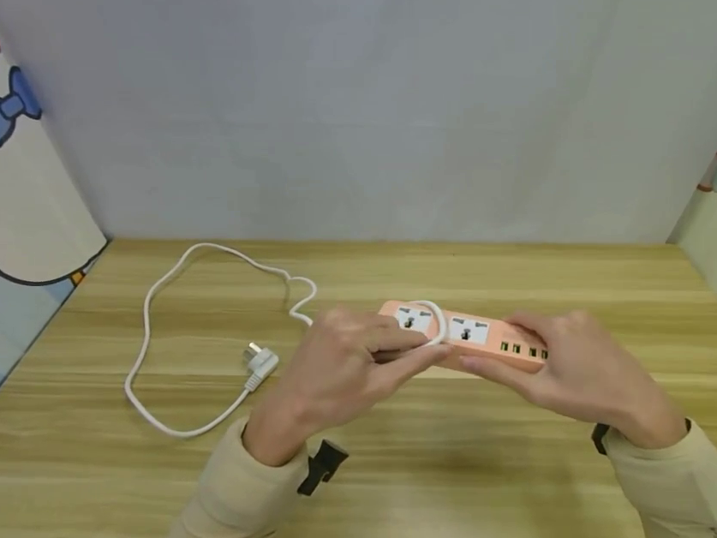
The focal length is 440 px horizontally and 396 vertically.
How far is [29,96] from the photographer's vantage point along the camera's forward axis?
0.63 metres

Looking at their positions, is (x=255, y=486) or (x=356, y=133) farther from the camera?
(x=356, y=133)

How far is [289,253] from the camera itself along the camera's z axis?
749mm

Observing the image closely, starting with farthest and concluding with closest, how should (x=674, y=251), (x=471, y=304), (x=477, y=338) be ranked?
(x=674, y=251)
(x=471, y=304)
(x=477, y=338)

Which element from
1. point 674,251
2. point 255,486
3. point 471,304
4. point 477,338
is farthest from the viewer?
point 674,251

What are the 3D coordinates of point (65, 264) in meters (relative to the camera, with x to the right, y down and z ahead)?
(-0.464, -0.008, 0.707)

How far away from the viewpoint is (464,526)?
0.44 meters

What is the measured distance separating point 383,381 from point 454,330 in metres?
0.09

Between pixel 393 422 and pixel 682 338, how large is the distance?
431 millimetres

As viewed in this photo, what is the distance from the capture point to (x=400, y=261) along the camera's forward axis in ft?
2.39

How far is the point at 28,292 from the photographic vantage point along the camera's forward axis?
0.64 m

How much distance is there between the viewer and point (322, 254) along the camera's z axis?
2.429 ft

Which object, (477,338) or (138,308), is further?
(138,308)

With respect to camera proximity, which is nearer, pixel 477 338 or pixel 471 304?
pixel 477 338

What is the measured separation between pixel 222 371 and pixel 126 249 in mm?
362

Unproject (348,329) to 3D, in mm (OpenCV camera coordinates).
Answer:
(-7, 45, 297)

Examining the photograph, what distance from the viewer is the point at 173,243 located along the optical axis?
80.5 cm

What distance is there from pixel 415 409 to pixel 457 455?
0.233 feet

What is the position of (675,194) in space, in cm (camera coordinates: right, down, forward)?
(51.8, -13.5, 69.5)

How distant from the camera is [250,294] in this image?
27.02 inches

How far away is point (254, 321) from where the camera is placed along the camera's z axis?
65.2cm

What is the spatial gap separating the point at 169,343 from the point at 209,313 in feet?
0.24

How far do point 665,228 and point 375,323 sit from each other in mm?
672
